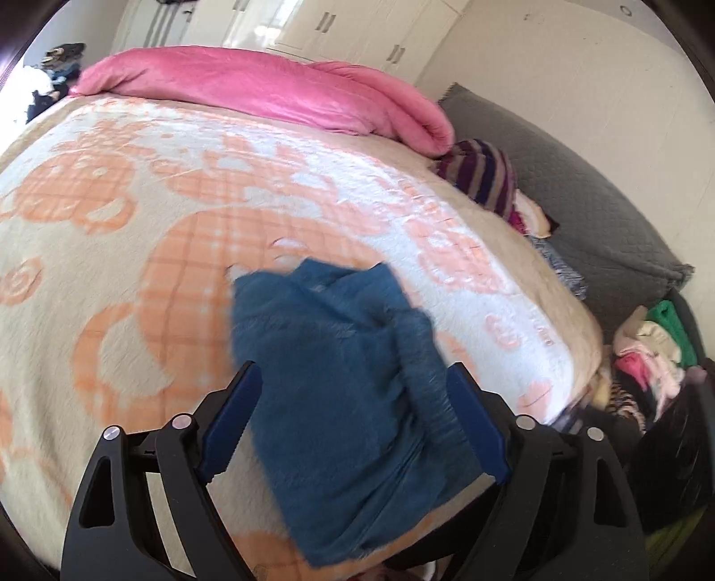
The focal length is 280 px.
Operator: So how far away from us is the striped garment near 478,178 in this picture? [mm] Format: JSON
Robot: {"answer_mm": 1003}
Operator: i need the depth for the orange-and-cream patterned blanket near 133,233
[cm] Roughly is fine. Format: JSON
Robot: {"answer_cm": 19}
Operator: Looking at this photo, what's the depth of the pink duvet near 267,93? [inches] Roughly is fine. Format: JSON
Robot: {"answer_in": 24}
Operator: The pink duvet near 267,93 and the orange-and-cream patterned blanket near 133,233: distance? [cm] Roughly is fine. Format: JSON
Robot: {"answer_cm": 65}
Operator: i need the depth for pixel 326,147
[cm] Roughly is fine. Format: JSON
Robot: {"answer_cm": 60}
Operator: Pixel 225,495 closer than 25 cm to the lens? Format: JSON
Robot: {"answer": true}
